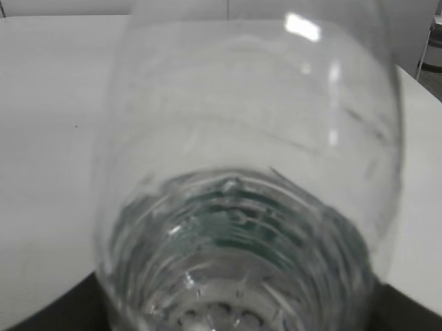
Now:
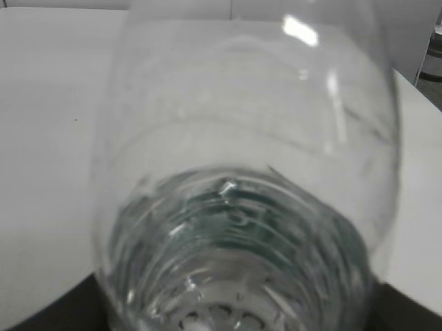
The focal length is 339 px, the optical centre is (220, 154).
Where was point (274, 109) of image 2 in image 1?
[275, 108]
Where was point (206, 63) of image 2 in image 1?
[205, 64]
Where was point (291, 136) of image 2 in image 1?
[293, 134]
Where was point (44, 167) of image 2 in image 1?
[48, 174]
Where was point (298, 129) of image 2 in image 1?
[299, 126]
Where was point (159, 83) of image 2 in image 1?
[159, 85]
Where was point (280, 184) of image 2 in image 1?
[282, 182]
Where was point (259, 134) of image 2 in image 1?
[260, 132]
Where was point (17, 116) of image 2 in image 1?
[20, 124]
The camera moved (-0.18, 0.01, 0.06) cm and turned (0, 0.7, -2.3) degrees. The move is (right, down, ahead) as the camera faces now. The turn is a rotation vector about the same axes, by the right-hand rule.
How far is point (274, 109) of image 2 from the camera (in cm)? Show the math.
Same point in image 1: (275, 108)
Lens distortion: small
Without the rotation = (275, 108) rotated by (0, -0.7, 2.3) degrees = (273, 110)
Shift in x = 273 - 274 = -1 px, too small to triangulate
Estimated depth ~ 31.0 cm
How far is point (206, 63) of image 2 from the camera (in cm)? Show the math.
Same point in image 1: (205, 64)
Lens distortion: small
Without the rotation = (205, 64) rotated by (0, -0.7, 2.3) degrees = (204, 63)
Shift in x = 204 - 206 = -2 px, too small to triangulate
Estimated depth ~ 39.6 cm
